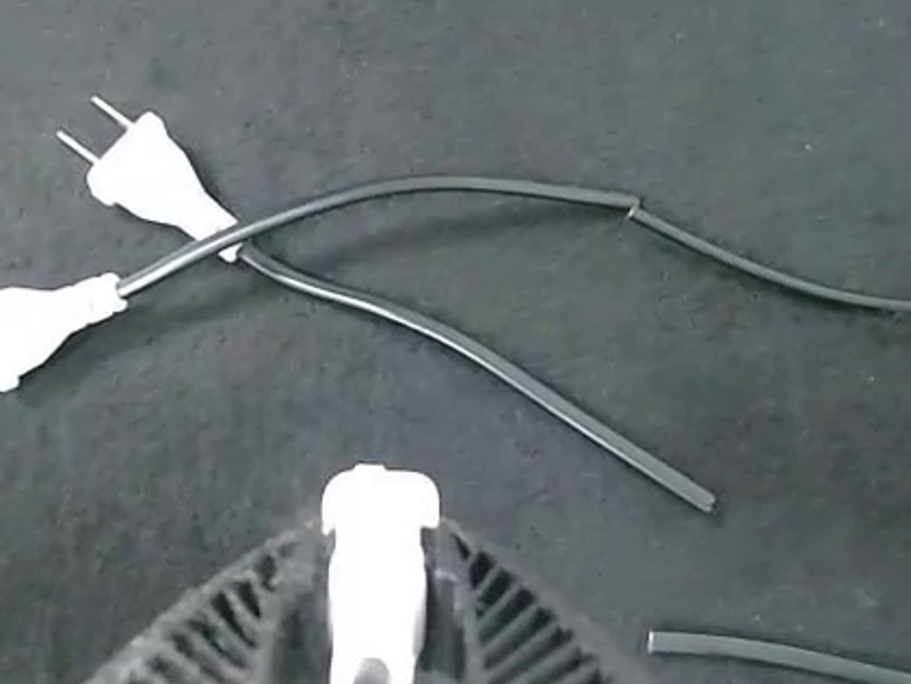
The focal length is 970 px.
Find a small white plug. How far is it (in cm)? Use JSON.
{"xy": [146, 174], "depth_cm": 24.3}
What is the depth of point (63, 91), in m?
0.255
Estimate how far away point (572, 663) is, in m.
0.104
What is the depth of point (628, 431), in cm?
22.7
